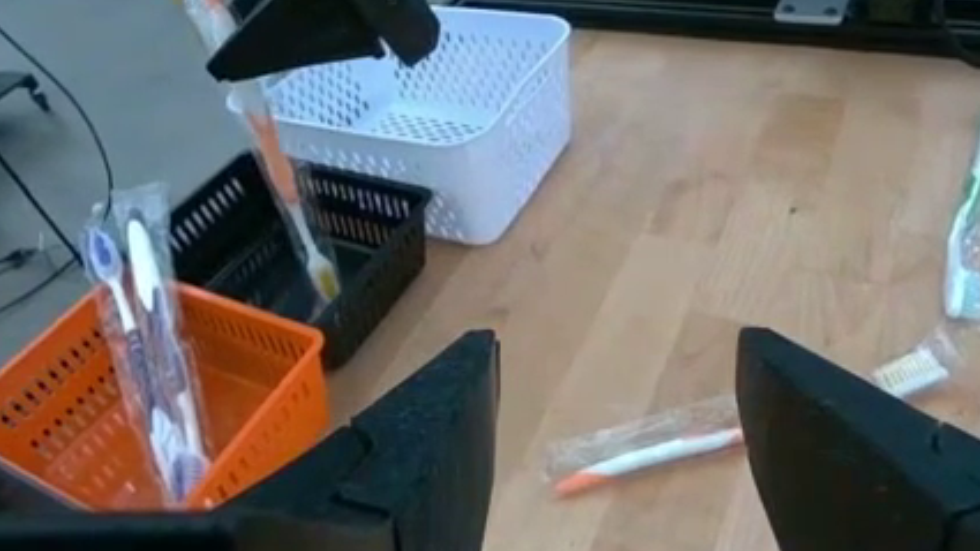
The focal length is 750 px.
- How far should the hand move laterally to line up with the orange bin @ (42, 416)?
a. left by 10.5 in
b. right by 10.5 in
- a
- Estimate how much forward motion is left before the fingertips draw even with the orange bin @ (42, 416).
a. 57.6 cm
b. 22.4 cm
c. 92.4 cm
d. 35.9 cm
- b
